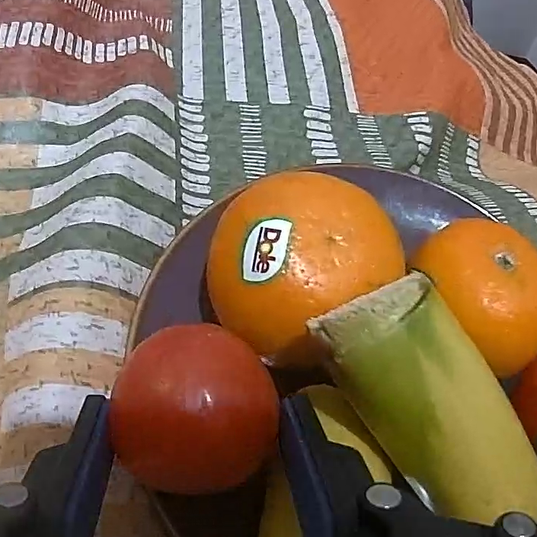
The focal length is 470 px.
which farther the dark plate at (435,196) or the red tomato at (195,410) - The dark plate
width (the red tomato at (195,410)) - 4 cm
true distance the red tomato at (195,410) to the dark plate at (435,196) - 16 cm
